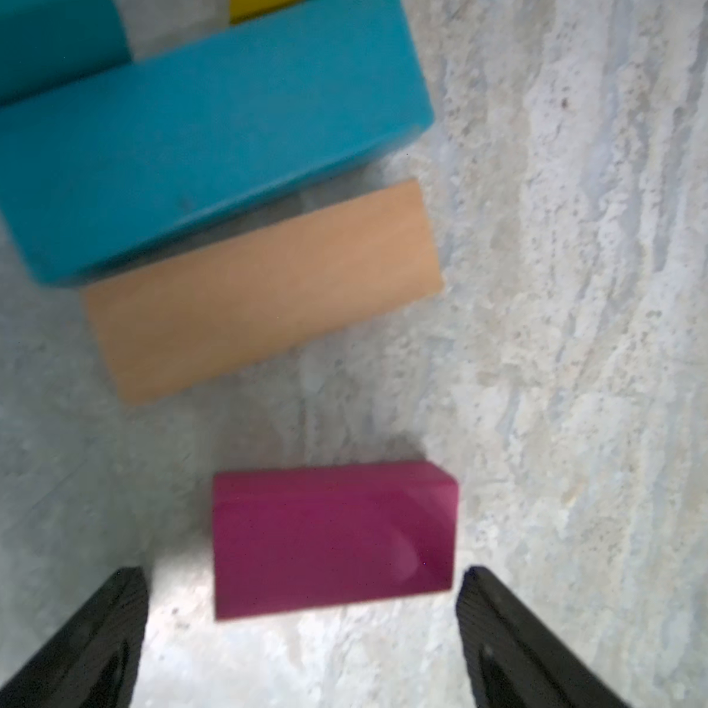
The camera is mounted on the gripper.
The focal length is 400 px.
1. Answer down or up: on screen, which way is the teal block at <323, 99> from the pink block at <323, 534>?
up
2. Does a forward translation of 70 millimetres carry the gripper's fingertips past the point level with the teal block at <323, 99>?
Yep.
